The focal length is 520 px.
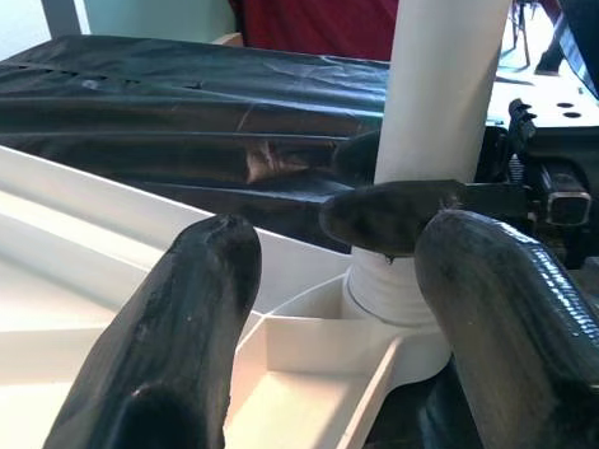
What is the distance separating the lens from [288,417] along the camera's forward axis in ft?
0.637

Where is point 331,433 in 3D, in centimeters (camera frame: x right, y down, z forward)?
(1.2, 7.7, 18.8)

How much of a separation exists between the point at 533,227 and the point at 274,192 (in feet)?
0.645

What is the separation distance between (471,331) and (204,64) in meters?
0.552

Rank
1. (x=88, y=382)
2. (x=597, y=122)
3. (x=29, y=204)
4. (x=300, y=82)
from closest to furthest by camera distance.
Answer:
(x=88, y=382) → (x=597, y=122) → (x=29, y=204) → (x=300, y=82)

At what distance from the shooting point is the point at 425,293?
97 mm

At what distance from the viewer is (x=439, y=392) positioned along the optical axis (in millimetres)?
204

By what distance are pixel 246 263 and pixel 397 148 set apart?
110 mm

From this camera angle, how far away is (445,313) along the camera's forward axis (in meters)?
0.087

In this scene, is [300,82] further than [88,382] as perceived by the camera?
Yes

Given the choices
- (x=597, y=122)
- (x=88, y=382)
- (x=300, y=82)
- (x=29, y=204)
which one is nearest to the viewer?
(x=88, y=382)

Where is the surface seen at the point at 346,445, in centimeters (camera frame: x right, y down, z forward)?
(1.5, 7.0, 16.2)

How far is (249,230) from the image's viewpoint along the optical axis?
0.322 ft

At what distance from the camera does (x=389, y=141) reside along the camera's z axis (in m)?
0.187

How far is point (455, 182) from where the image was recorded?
17.8cm

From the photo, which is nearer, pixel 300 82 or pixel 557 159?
pixel 557 159

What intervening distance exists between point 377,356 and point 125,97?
37.8 cm

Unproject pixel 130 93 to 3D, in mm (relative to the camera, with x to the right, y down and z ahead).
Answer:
(-165, -129, 489)

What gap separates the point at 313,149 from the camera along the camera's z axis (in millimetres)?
391

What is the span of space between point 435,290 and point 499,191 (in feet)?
0.338

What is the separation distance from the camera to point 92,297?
0.812ft

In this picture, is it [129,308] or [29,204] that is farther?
[29,204]

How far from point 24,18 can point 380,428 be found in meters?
0.830
